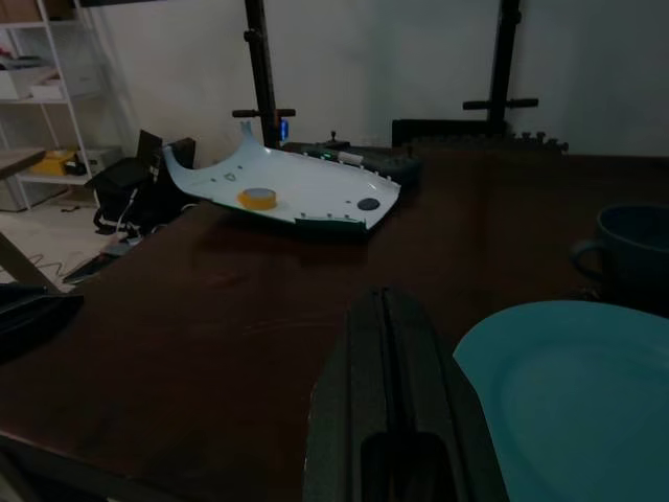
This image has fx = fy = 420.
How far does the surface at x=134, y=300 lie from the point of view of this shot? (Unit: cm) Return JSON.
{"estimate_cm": 39.6}
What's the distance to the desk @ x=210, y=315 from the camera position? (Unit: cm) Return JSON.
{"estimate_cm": 37.1}
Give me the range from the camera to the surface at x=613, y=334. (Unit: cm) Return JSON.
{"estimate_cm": 30.7}
